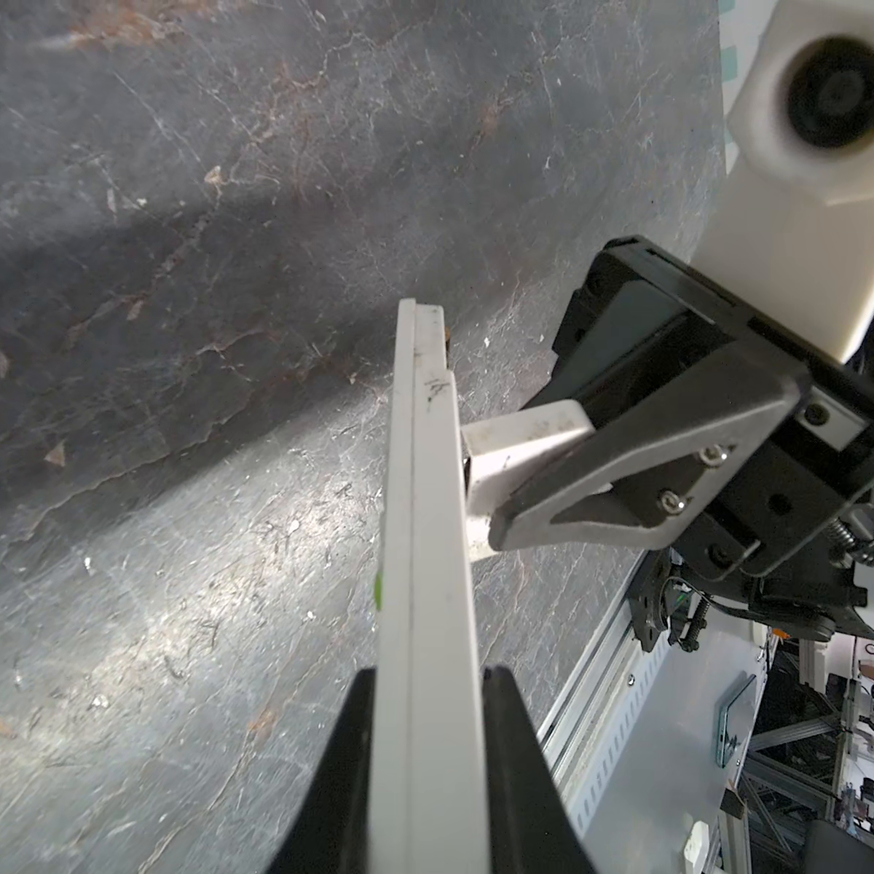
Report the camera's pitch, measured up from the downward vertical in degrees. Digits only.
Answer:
46
